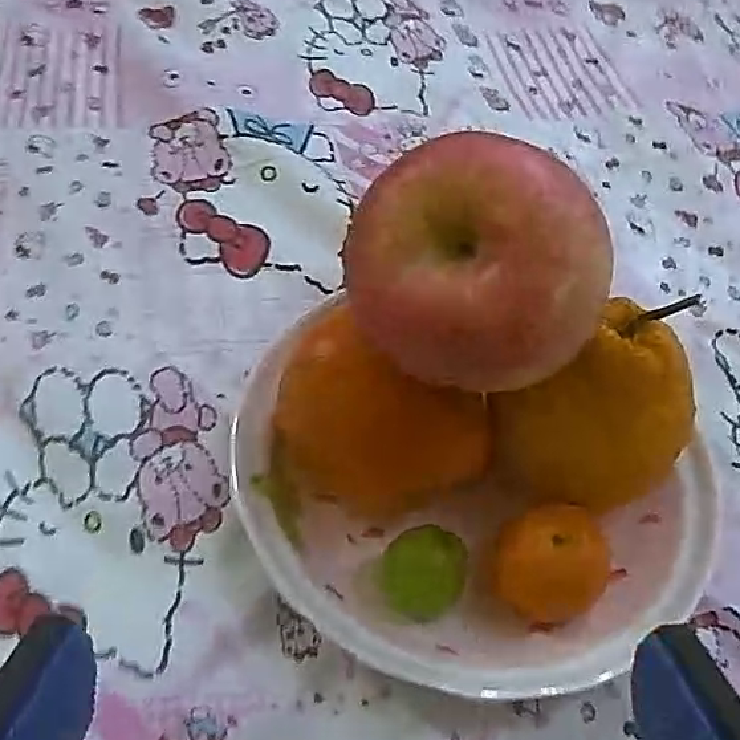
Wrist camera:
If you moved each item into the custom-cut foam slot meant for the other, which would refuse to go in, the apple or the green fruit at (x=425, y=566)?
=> The apple.
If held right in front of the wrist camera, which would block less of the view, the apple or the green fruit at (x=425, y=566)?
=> The green fruit.
